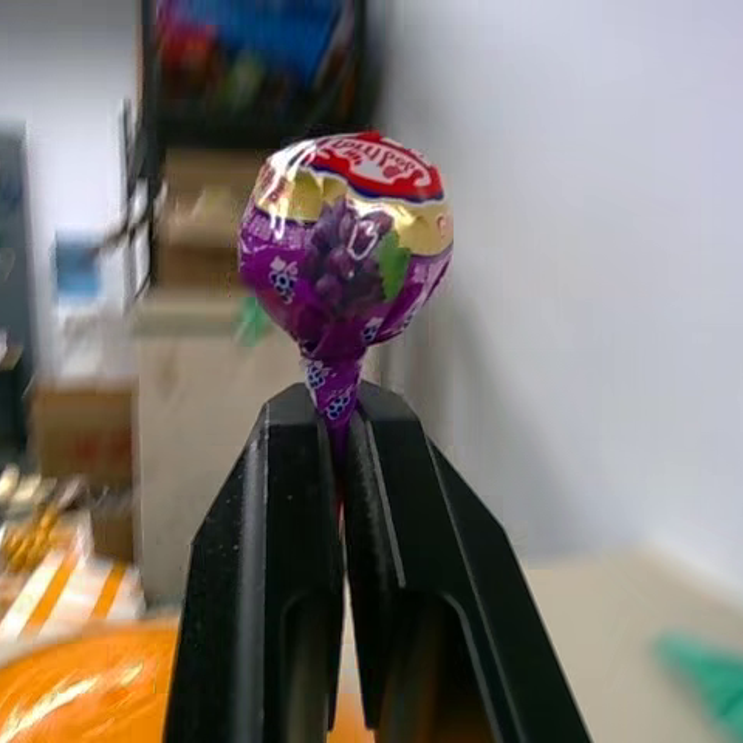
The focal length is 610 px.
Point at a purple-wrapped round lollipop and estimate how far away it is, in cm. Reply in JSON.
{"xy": [349, 256], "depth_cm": 7.9}
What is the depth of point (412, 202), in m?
0.082
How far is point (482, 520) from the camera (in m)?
0.067
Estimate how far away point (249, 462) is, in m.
0.074
